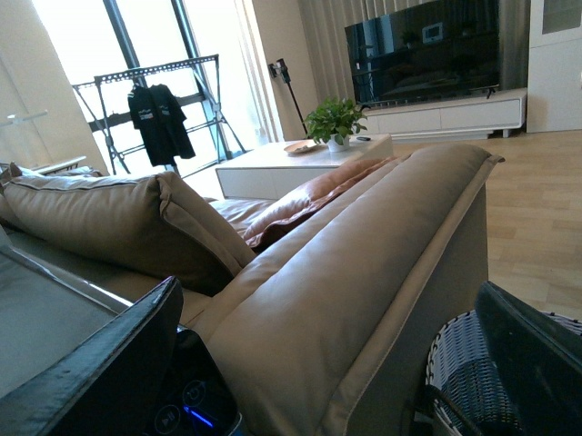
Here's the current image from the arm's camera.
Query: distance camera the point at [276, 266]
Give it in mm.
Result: About 638mm from the camera.
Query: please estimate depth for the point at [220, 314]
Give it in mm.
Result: The camera is 536mm from the point at [220, 314].
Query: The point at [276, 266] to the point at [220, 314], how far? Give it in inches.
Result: The distance is about 5.6in.
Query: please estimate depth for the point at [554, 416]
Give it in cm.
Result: Somewhere near 7.3cm.
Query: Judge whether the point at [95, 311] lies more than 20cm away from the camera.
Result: Yes
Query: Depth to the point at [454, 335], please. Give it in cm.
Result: Approximately 84.1cm.
